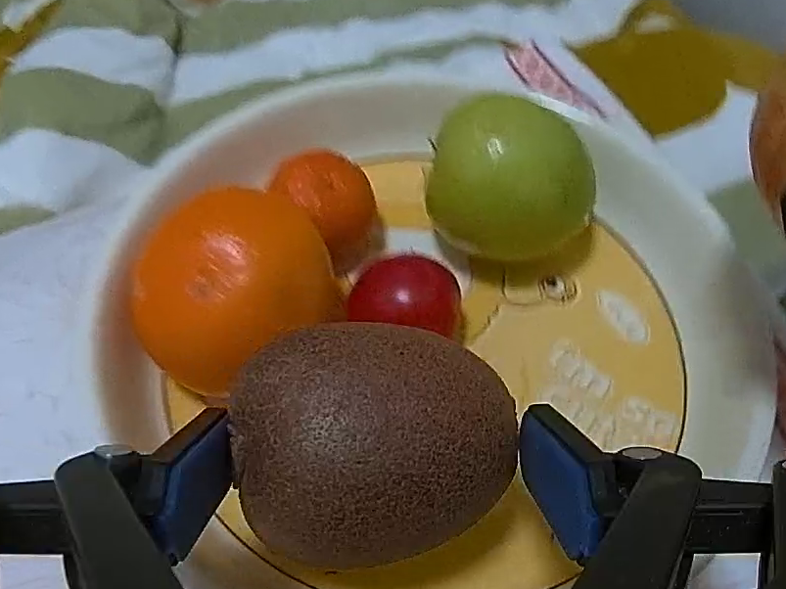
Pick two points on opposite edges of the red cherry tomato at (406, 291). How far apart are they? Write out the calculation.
Real size ≈ 3.2 cm
Edges: (353, 282), (462, 302)
Apparent size = √((462 - 353)² + (302 - 282)²) = 111 px
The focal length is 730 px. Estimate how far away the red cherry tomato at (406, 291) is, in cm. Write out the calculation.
Depth = focal length · real size / apparent size = 730 · 3.2 / 111 = 21.0 cm
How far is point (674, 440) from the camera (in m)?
0.201
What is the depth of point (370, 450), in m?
0.131
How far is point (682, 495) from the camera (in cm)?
9.1
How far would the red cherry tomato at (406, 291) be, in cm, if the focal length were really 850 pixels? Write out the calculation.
Depth = focal length · real size / apparent size = 850 · 3.2 / 111 = 24.5 cm
